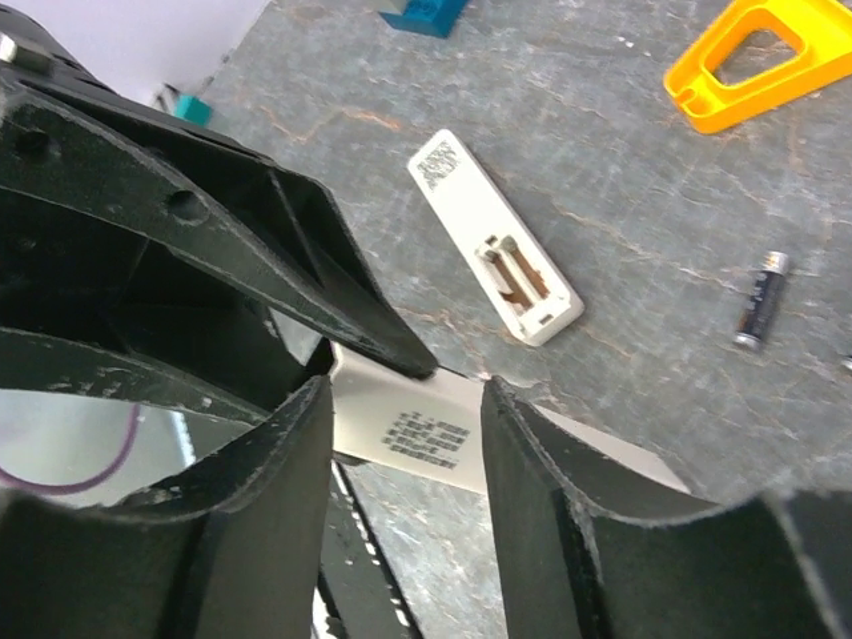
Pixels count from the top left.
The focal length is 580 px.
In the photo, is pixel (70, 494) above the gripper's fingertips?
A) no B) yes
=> A)
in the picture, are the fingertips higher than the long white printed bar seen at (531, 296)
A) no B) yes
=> A)
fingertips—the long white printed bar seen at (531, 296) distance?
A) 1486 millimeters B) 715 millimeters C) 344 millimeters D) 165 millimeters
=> D)
